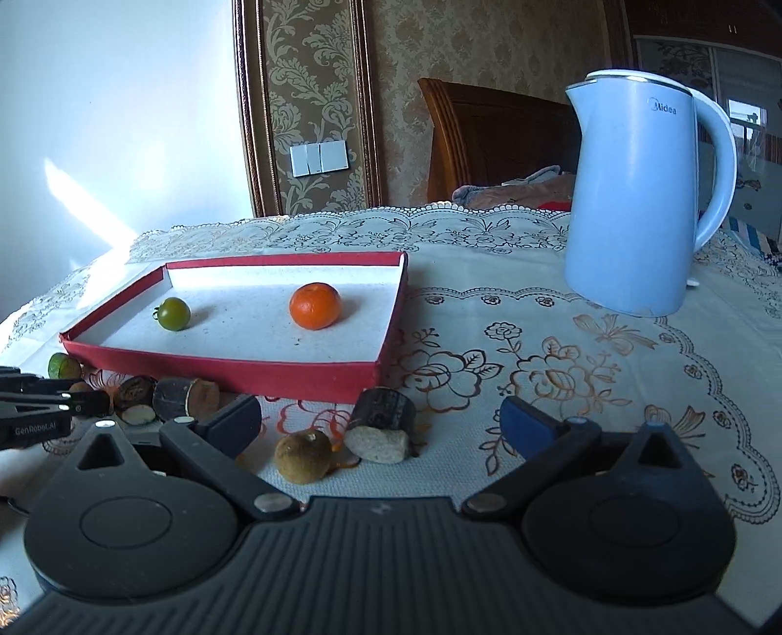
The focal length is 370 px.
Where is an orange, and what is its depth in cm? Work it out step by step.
Location: (316, 305)
Endpoints: (290, 314), (340, 298)
Apparent size = √((340 − 290)² + (314 − 298)²) = 52 px
True size ≈ 4.3 cm
Distance from the camera = focal length × true size / apparent size = 370 × 4.3 / 52 = 30.6 cm
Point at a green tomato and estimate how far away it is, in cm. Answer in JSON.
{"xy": [172, 314], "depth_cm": 31.3}
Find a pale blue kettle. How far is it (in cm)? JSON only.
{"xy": [636, 230], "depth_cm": 26.9}
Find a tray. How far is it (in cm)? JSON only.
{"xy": [243, 340], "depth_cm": 30.3}
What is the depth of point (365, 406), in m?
0.183
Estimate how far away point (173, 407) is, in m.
0.196
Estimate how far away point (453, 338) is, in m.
0.285
